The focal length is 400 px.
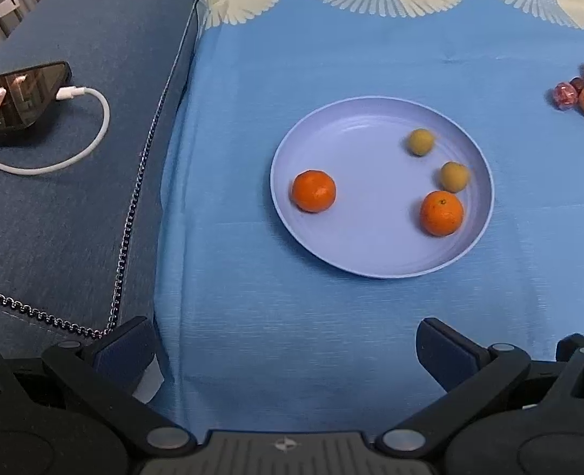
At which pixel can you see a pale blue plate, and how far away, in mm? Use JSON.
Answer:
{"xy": [354, 252], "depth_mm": 331}

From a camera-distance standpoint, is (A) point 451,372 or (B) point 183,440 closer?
(B) point 183,440

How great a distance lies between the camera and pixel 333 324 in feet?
1.001

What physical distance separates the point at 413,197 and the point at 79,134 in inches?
11.16

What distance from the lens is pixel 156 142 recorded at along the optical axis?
385 millimetres

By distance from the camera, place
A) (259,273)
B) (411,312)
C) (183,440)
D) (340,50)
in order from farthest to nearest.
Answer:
(340,50) > (259,273) > (411,312) > (183,440)

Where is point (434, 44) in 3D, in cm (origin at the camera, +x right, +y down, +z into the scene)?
(18.9, -25.3, 46.4)

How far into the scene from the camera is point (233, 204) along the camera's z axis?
14.52 inches

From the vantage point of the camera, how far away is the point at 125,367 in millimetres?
113

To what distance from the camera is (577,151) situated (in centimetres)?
35.9

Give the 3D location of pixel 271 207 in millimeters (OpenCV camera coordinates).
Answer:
(-19, -27, 362)

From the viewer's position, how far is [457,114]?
1.322 ft

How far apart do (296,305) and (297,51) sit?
1.110 ft

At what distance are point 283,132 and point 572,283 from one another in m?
0.322

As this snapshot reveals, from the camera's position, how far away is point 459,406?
0.069m

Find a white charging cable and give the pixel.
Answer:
(106, 117)

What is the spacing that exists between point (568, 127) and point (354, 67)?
0.272m

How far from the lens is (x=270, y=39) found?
0.503 m

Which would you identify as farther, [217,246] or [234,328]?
[217,246]
